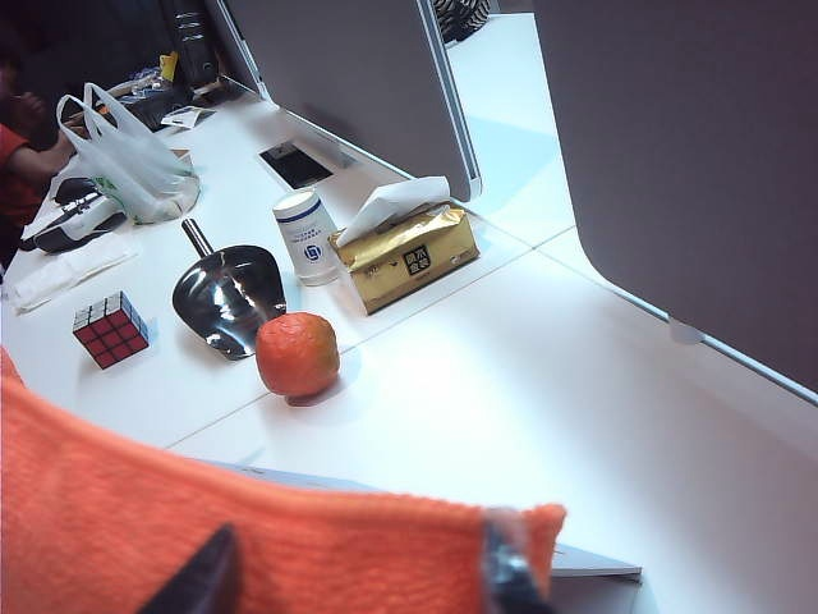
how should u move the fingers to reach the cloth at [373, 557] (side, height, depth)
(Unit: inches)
right: 0.1 inches; down: 0.2 inches; back: 0.1 inches
